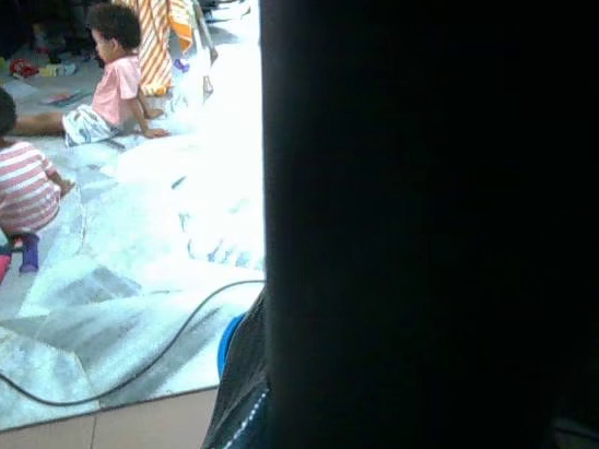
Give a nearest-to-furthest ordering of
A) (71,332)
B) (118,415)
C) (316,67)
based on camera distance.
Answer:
1. (316,67)
2. (118,415)
3. (71,332)

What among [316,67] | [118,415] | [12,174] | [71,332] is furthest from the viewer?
[12,174]

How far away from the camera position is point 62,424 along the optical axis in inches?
36.72

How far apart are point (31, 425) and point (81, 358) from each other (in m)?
0.160

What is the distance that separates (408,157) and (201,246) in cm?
134.7

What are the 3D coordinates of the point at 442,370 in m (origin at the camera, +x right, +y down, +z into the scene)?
(0.020, 0.021, 0.063)

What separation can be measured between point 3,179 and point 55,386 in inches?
25.22

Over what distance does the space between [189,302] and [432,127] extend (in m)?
1.193

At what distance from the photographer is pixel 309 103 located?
60 mm

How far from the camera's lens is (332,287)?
2.48 inches

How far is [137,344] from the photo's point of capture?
108.2 cm

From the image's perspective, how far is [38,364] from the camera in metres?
1.041

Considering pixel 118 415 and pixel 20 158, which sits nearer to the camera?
pixel 118 415

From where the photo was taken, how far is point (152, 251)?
1342 millimetres

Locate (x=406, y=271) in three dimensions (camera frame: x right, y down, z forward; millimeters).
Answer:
(14, 6, 58)

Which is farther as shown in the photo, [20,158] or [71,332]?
[20,158]

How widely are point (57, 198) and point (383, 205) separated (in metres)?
1.622

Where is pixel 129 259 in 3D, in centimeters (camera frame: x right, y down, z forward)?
(-49.7, 10.2, 131.6)

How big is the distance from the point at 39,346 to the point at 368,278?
122.9 centimetres

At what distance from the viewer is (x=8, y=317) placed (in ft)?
3.757

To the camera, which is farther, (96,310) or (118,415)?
(96,310)

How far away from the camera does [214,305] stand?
1.179 m

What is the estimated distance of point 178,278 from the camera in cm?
125.9
